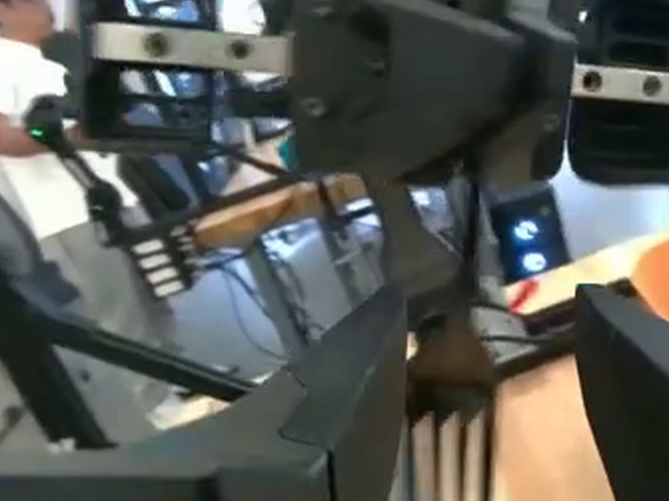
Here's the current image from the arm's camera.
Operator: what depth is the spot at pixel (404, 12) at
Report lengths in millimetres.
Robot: 136
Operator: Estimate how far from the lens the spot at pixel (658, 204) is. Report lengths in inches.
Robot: 106.8
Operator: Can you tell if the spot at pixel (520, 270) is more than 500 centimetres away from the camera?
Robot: No
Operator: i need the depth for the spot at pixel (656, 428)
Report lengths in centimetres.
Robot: 7.4
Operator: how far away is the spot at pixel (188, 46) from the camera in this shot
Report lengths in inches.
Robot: 6.7
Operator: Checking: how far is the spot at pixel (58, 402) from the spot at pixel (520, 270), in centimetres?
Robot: 172.9
